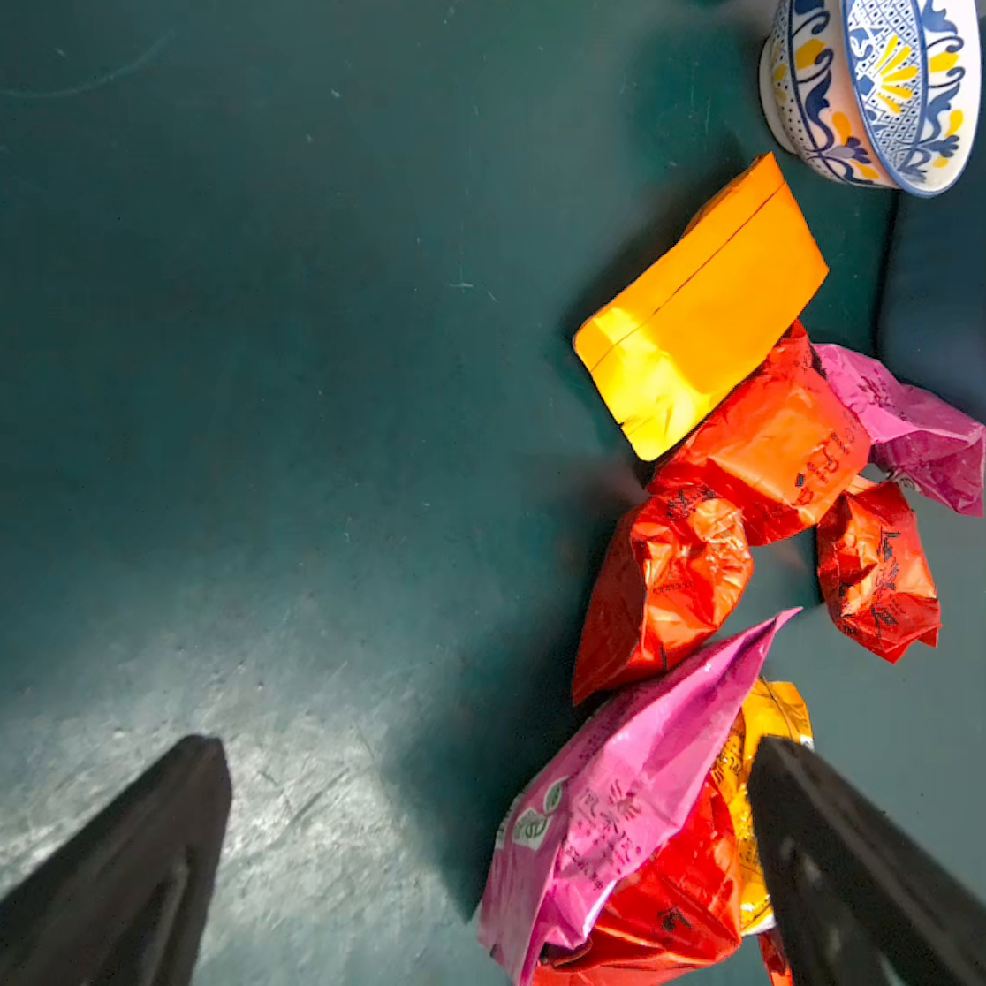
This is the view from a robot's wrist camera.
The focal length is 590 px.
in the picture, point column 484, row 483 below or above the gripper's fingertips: above
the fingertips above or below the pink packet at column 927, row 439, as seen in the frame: below
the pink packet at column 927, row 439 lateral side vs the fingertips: right
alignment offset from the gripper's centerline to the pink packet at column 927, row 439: right 0.198 m, then down 0.033 m
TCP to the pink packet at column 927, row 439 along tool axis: 0.182 m
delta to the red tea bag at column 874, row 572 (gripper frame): right 0.174 m, then down 0.084 m, then forward 0.156 m
